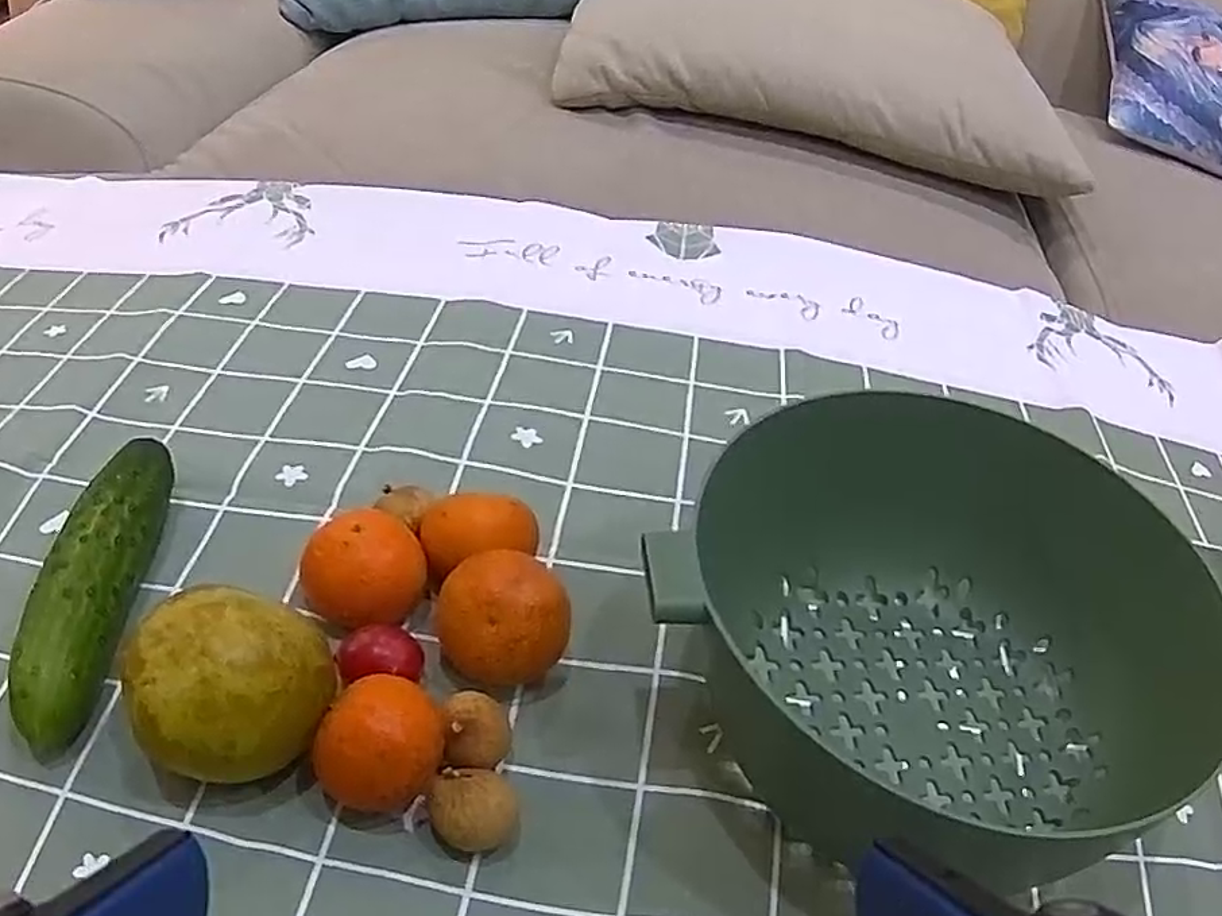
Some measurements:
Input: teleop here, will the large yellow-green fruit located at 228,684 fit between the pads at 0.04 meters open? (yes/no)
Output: No.
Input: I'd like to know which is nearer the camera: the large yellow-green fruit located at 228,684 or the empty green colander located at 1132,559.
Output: The large yellow-green fruit.
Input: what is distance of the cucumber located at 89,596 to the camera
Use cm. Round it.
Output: 34 centimeters.
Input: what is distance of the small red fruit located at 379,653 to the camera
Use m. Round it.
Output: 0.34 meters.
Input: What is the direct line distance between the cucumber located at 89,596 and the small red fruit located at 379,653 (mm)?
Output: 109 millimeters.
